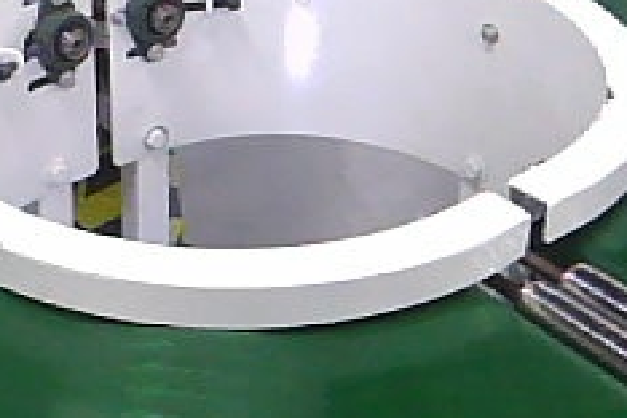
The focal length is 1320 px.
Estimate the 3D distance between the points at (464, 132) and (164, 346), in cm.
58.6
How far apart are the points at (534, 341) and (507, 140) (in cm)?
46.2
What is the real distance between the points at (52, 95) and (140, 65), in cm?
11.0
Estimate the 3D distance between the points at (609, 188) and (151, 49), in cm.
54.2
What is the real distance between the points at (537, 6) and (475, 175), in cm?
20.9
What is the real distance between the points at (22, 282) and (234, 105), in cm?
58.2
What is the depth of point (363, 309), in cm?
82.0
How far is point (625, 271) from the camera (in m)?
0.900
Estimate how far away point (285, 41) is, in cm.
137.1
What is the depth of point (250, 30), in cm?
136.0
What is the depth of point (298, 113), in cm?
140.5
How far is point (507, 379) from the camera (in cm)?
78.8
